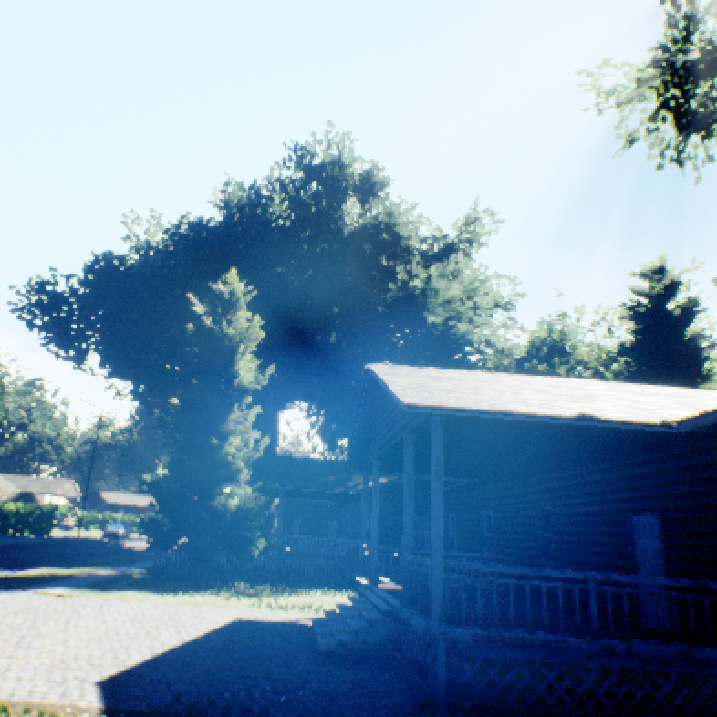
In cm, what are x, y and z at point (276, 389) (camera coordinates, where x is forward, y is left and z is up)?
(4975, 726, -261)

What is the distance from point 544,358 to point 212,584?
147ft

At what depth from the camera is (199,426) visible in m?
24.6

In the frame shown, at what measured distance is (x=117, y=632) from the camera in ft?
40.2

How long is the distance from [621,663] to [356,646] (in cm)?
473

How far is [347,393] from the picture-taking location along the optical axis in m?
54.9

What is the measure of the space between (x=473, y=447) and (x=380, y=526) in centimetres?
1841

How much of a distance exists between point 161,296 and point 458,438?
3991cm

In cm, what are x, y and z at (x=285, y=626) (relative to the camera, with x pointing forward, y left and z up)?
(1504, 194, -681)

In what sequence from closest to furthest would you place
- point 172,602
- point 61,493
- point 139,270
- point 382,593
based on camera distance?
point 382,593 → point 172,602 → point 139,270 → point 61,493

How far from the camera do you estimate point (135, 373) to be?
45.9 meters

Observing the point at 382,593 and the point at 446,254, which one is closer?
the point at 382,593

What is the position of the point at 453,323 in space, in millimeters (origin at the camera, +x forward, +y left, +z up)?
(46952, -7214, 2805)

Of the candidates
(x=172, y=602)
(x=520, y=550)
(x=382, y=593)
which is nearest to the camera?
(x=382, y=593)

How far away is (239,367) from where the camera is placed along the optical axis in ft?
87.7

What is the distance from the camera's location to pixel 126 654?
409 inches

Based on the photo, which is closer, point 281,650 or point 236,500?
point 281,650

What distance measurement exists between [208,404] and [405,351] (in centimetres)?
2795

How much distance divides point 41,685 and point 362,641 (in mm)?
6043

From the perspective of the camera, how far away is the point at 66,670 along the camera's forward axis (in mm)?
8922

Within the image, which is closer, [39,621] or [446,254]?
[39,621]

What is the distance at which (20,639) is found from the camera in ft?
35.0

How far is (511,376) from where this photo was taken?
51.6 ft
